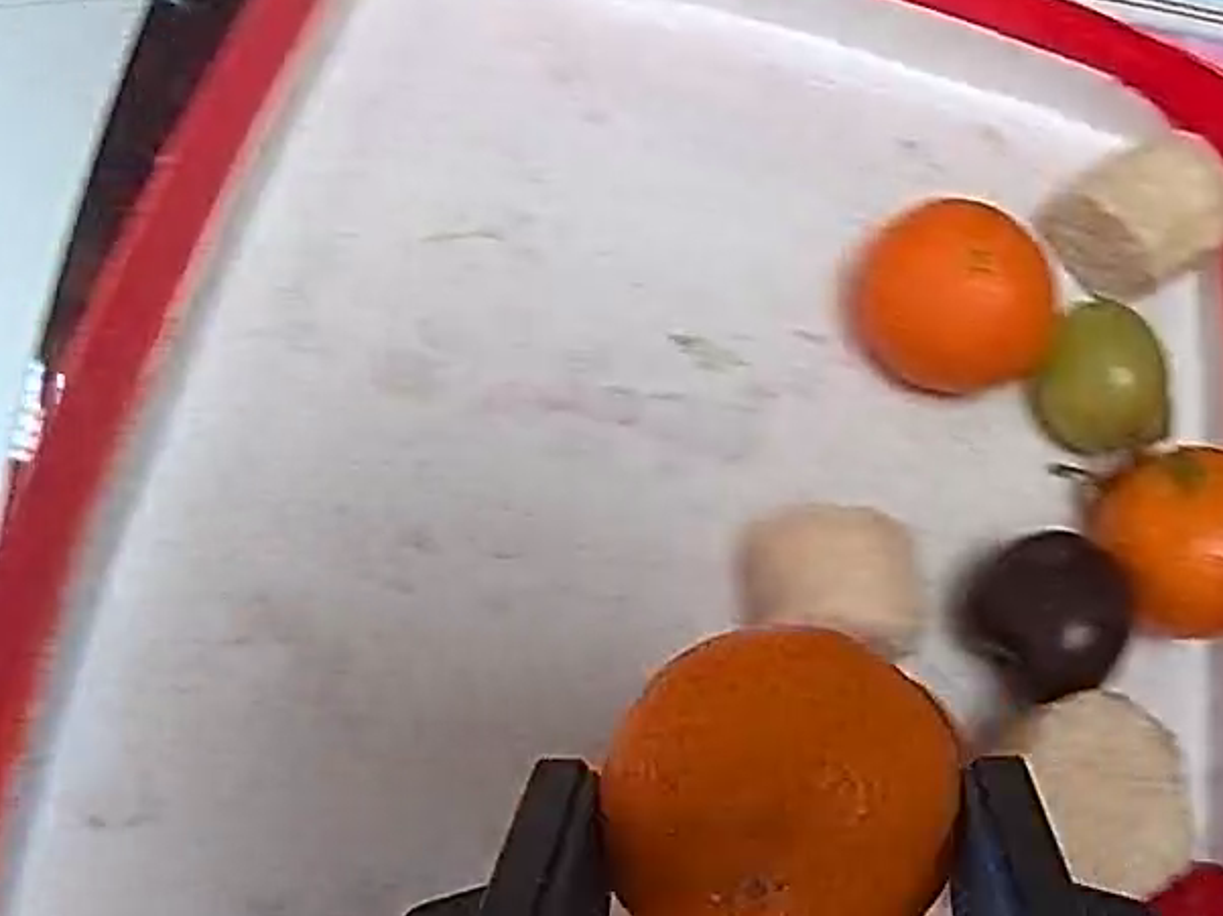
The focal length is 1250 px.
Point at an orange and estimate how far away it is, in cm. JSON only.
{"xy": [775, 782], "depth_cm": 10.7}
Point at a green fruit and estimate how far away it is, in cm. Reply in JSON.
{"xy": [1102, 397], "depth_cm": 22.1}
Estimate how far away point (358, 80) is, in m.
0.232
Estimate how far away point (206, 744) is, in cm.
17.2
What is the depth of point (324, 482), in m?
0.195
